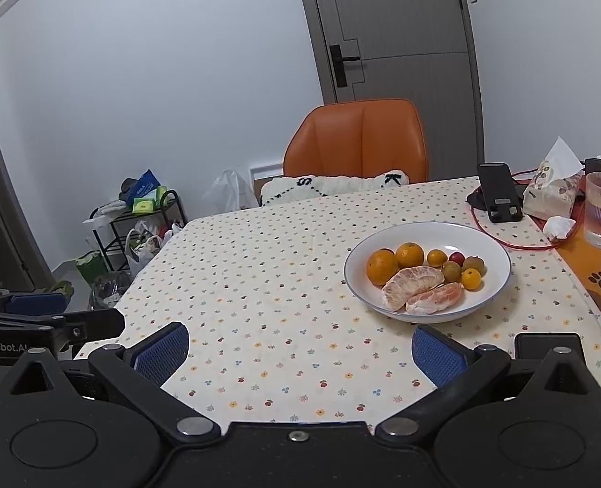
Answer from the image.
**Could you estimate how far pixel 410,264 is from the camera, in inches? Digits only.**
17.2

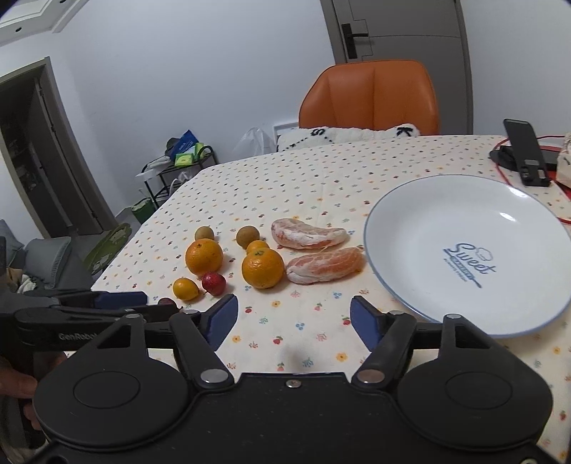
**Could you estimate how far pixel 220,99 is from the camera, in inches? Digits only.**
66.0

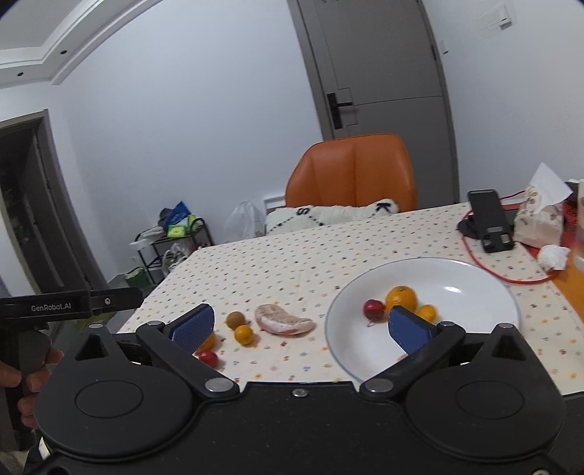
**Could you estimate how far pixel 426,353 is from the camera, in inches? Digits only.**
2.7

